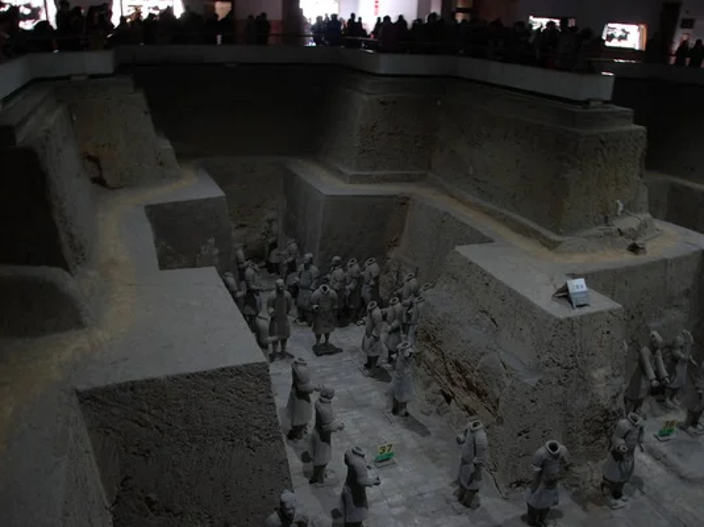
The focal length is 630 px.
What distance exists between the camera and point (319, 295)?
7.91 m

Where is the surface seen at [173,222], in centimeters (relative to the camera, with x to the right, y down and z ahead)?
(-234, -53, 823)

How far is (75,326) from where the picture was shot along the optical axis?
15.9 feet

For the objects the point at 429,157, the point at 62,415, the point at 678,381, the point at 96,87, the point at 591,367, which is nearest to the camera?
the point at 62,415

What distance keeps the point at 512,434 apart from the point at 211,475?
2887 mm

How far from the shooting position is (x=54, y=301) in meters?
4.79

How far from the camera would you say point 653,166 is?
11.5 metres

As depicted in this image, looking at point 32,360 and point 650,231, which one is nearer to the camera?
point 32,360

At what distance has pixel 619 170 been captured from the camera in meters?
7.67

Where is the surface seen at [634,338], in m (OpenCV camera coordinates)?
(3.31, 0.88, 7.37)

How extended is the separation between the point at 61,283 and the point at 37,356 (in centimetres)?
64

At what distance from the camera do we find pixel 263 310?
925cm

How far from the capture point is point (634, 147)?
304 inches

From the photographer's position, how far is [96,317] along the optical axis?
5.05 m

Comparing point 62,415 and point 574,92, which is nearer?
point 62,415

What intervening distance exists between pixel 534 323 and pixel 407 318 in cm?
199

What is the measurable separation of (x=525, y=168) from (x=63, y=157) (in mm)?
5364

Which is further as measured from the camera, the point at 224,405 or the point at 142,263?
the point at 142,263

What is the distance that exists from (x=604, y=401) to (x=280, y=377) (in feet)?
11.6

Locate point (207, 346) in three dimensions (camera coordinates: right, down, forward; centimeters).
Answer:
(-108, 62, 468)

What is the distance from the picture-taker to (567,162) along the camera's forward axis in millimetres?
7327

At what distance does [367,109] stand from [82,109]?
162 inches

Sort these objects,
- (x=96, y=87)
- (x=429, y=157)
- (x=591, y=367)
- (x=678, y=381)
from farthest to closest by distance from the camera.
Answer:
(x=429, y=157), (x=96, y=87), (x=678, y=381), (x=591, y=367)
